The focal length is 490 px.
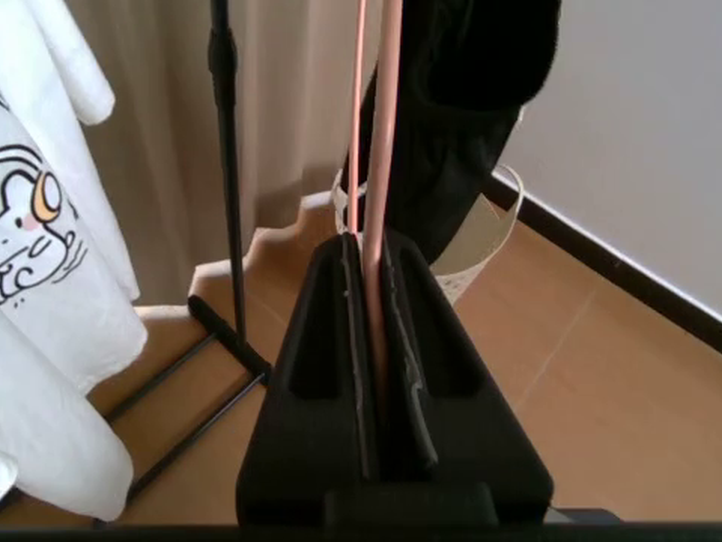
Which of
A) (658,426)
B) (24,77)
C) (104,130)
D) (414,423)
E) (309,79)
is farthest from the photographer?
(658,426)

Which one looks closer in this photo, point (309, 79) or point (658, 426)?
point (309, 79)

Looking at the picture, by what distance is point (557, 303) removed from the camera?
145.1cm

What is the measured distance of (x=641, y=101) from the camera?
119.6cm

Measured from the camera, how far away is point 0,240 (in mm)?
456

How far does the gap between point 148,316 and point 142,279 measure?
16.0cm

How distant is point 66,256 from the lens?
0.552 metres

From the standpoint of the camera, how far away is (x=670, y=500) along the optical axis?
1.165 metres

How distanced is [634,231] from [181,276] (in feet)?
3.949

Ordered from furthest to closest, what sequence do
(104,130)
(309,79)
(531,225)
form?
(531,225) > (309,79) > (104,130)

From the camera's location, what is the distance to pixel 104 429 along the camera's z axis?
0.637 metres

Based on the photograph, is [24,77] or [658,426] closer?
[24,77]

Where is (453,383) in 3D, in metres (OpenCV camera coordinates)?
(0.017, 0.020, 0.090)

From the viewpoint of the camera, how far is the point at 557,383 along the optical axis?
129.9 centimetres

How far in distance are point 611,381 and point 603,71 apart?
30.81 inches

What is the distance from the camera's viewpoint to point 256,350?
1.207 m

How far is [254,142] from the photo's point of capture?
43.42 inches

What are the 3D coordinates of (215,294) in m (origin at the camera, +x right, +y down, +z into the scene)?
(-0.388, 0.061, 1.285)

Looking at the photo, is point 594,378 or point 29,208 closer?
point 29,208

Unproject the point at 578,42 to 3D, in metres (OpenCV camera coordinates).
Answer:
(0.525, -0.554, 1.220)

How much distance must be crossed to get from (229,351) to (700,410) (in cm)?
120.9

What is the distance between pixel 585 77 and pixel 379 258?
1.350 meters

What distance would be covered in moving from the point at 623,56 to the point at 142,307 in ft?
4.208
